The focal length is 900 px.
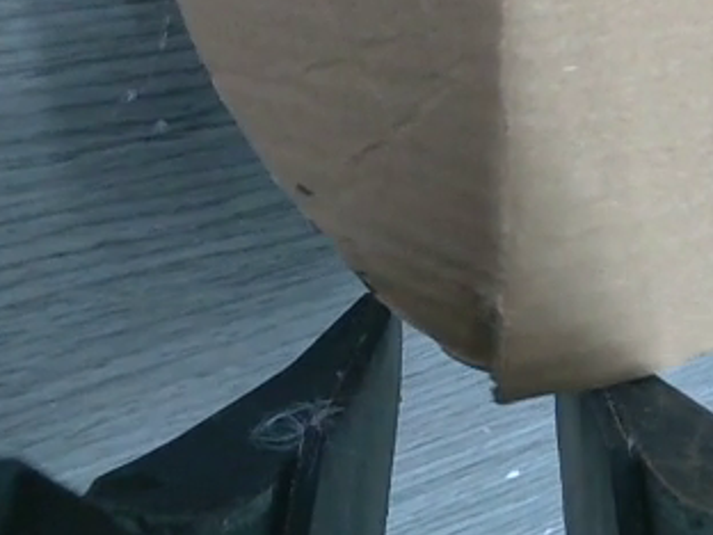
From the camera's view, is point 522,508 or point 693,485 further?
point 522,508

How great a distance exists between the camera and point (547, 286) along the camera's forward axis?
93 millimetres

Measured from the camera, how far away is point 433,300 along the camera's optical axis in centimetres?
10.1

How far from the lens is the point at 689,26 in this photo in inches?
3.44

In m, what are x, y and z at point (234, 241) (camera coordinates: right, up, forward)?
(-0.020, 0.005, 0.156)

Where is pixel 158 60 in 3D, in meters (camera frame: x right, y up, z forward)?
(-0.030, 0.032, 0.140)

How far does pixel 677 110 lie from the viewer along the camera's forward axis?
0.091 metres

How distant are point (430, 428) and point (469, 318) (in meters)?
0.097

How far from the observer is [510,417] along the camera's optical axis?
0.648ft

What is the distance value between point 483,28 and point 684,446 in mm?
44

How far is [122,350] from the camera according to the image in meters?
0.156

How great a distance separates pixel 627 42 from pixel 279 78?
0.046 m

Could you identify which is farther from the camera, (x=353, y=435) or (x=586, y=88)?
(x=353, y=435)

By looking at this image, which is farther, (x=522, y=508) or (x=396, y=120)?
(x=522, y=508)

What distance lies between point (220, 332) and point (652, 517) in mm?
104

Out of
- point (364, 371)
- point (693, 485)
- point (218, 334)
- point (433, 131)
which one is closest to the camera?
point (693, 485)

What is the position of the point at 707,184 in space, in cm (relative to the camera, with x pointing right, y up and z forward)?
(3.9, 0.9, 9.6)

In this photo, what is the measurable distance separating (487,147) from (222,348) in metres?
0.089

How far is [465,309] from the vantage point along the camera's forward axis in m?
0.097

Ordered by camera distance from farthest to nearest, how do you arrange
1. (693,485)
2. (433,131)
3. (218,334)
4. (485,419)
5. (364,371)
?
(485,419) > (218,334) > (364,371) > (433,131) > (693,485)

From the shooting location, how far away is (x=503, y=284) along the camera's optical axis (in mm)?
92

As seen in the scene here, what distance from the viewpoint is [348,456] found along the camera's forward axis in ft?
0.345

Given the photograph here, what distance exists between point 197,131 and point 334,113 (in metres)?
0.048
